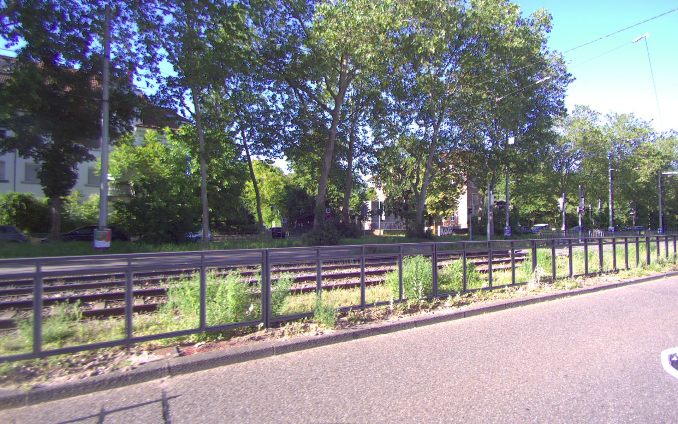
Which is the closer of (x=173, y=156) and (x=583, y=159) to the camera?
(x=173, y=156)

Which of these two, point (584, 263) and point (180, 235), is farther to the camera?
point (180, 235)

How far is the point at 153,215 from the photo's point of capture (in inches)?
745

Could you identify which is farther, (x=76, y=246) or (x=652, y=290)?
(x=76, y=246)

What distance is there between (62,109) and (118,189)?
14944 millimetres

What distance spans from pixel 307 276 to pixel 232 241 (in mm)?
13844

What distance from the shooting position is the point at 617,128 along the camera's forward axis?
52.3 m

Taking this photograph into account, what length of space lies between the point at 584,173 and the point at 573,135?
13.1 metres

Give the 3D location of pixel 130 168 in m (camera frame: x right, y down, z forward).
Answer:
(-21.05, -4.46, 34.74)

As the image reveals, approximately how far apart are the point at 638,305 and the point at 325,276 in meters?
6.61

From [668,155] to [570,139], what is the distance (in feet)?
78.7

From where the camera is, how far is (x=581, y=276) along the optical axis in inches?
316

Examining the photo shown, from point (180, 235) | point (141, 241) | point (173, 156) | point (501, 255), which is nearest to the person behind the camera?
point (501, 255)

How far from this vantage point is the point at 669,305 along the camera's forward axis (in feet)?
19.9

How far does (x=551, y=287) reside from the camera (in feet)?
22.8

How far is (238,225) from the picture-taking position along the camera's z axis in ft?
118

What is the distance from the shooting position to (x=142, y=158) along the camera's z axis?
3235cm

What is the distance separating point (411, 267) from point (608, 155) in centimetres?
6145

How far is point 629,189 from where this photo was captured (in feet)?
183

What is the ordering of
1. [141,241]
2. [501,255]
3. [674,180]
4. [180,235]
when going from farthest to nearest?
[674,180]
[180,235]
[141,241]
[501,255]

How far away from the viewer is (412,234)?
28.4 meters

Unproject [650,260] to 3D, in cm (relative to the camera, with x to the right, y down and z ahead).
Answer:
(885, 128, 997)

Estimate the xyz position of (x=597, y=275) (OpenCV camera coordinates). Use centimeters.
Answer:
(604, 138, 821)
